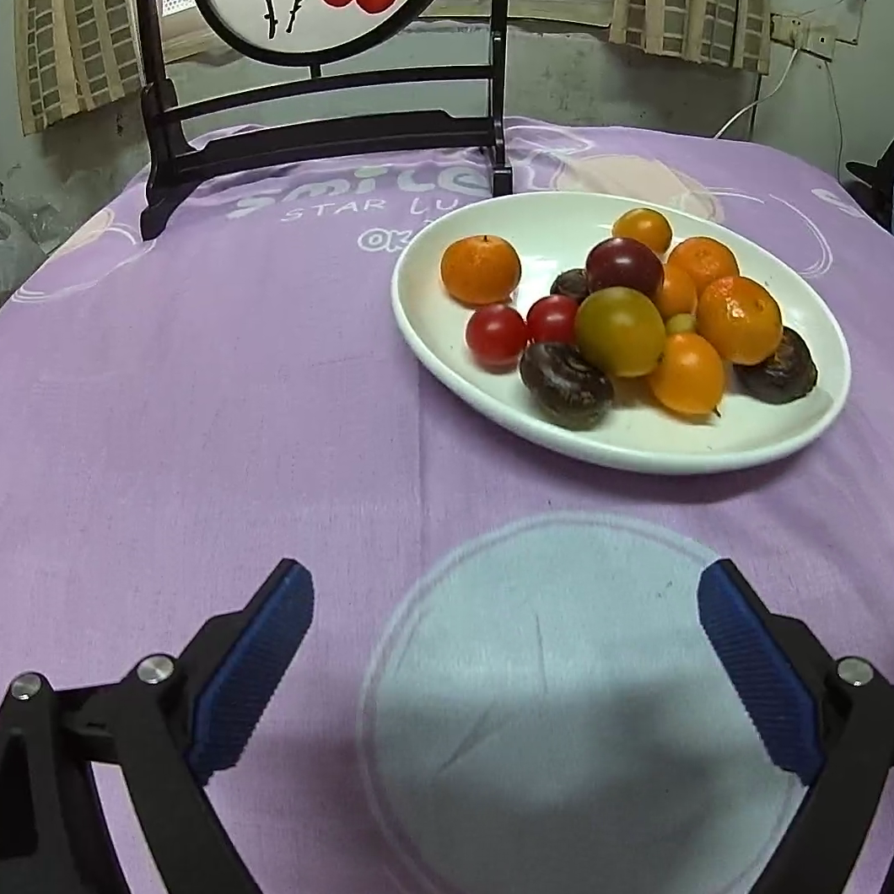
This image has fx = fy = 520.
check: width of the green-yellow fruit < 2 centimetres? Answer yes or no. No
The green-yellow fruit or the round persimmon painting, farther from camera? The round persimmon painting
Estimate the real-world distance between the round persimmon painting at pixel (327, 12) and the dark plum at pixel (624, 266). 37.0 centimetres
